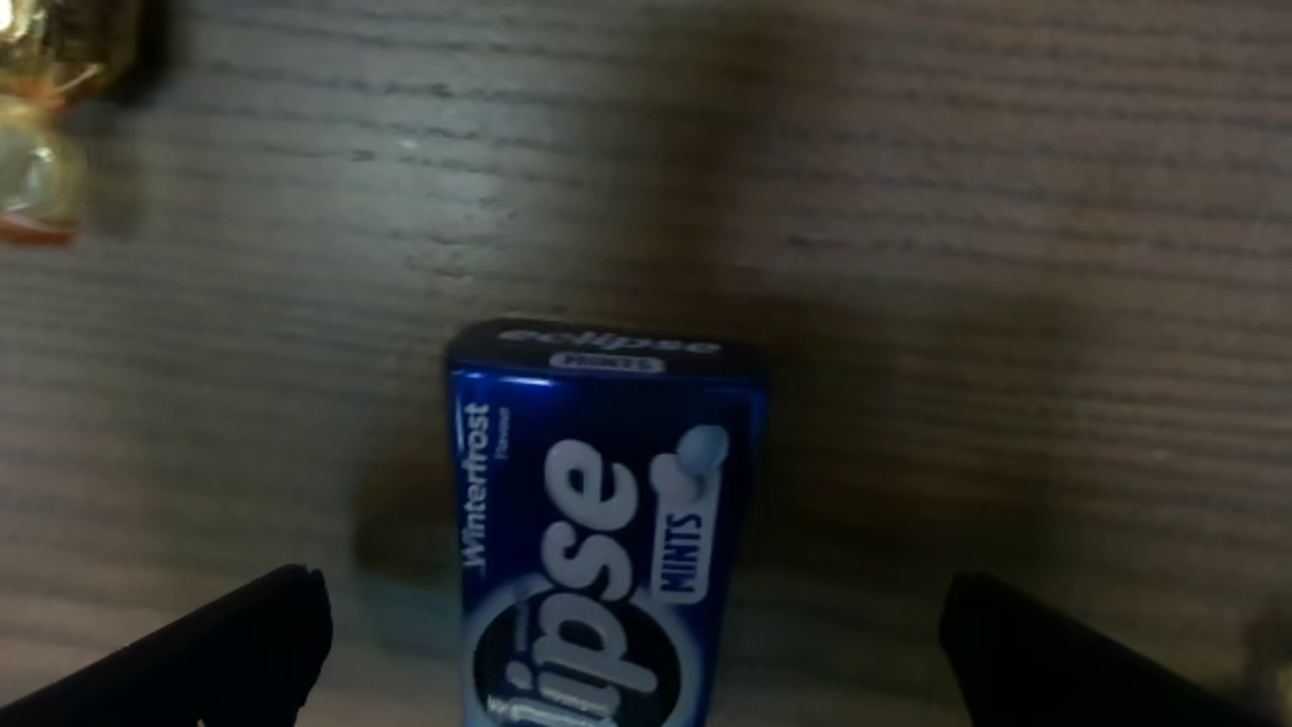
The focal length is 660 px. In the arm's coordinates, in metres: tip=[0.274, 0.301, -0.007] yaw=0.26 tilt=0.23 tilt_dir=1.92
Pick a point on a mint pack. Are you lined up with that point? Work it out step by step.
Mint pack: at (604, 546)
Going straight down, the gripper lands at: (644, 572)
Offset right in the image ≈ -0.005 m
Offset up in the image ≈ 0.014 m
Image right, in the arm's axes = (cos(yaw), sin(yaw)) = (cos(0.26), sin(0.26)) = (0.966, 0.257)
Image up, in the arm's axes = (-sin(yaw), cos(yaw)) = (-0.257, 0.966)
Move = offset right · image right + offset up · image up = -0.005 · (0.966, 0.257) + 0.014 · (-0.257, 0.966) = (-0.008, 0.012) m
New position = tip + move = (0.274, 0.301) + (-0.008, 0.012) = (0.266, 0.313) m
Length of the move = √((-0.008)² + 0.012²) = 0.014 m
Lined up (within 0.02 m)? 0.014 < 0.02, so yes
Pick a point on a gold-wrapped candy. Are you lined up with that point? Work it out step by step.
Gold-wrapped candy: at (47, 122)
Going straight down, the gripper lands at: (644, 572)
Offset right in the image ≈ -0.078 m
Offset up in the image ≈ 0.062 m
Image right, in the arm's axes = (cos(yaw), sin(yaw)) = (cos(0.26), sin(0.26)) = (0.966, 0.257)
Image up, in the arm's axes = (-sin(yaw), cos(yaw)) = (-0.257, 0.966)
Move = offset right · image right + offset up · image up = -0.078 · (0.966, 0.257) + 0.062 · (-0.257, 0.966) = (-0.091, 0.040) m
New position = tip + move = (0.274, 0.301) + (-0.091, 0.040) = (0.183, 0.341) m
Length of the move = √((-0.091)² + 0.040²) = 0.099 m
Lined up (within 0.02 m)? 0.099 ≥ 0.02, so no
